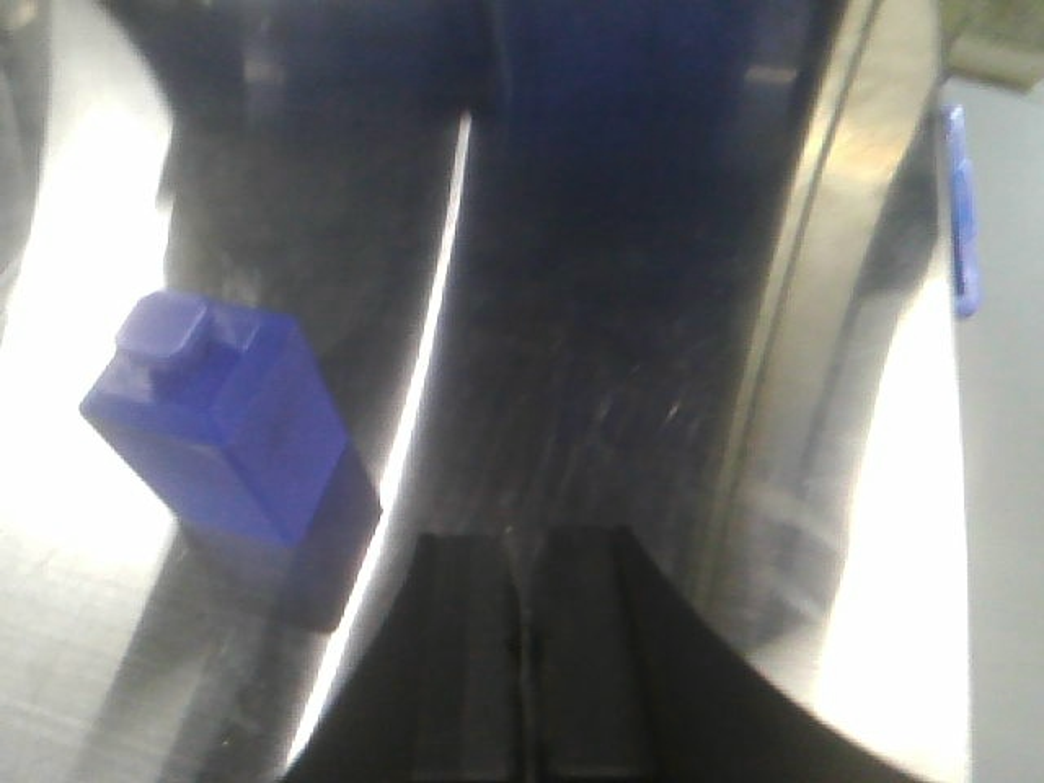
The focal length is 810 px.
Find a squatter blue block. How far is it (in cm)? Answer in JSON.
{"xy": [212, 400], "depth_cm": 22.1}
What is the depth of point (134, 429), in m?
0.230
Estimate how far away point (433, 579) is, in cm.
9.8
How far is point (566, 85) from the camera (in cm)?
42.3
